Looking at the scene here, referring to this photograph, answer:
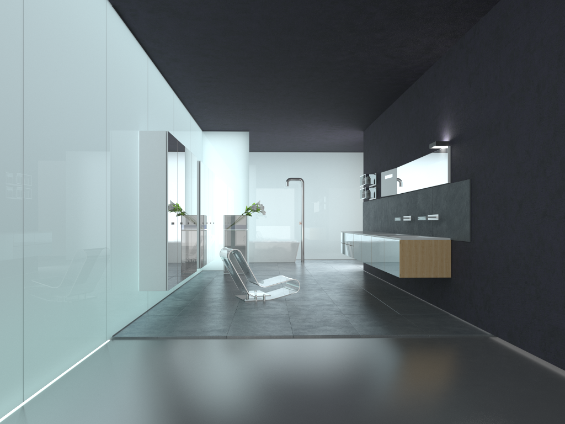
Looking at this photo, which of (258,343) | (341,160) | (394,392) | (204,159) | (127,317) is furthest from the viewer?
(341,160)

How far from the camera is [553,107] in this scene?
14.6ft

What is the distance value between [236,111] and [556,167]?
7691 mm

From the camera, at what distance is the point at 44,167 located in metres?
3.91

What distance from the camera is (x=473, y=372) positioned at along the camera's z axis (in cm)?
431

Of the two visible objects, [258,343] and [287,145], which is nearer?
[258,343]

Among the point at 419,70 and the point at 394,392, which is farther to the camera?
the point at 419,70

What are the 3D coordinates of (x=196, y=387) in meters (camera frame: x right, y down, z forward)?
(-0.69, 1.32, 3.92)

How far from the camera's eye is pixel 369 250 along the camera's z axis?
8907mm

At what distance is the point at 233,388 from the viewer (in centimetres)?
390

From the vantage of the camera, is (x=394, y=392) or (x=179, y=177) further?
(x=179, y=177)

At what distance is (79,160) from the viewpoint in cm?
463

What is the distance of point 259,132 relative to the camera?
13525 mm

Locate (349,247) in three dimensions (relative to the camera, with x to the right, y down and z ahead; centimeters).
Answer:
(153, 56, 1115)

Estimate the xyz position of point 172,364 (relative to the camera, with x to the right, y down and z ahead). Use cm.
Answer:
(-102, 132, 456)

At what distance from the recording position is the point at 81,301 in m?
4.67

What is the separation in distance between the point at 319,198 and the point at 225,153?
494cm

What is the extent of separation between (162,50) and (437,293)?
17.9ft

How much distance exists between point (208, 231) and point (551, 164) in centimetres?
804

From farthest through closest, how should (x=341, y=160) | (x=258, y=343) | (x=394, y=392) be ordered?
1. (x=341, y=160)
2. (x=258, y=343)
3. (x=394, y=392)

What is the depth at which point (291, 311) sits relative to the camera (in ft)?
23.5

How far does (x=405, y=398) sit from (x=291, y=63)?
5.56m

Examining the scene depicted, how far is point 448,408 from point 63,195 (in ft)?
11.7
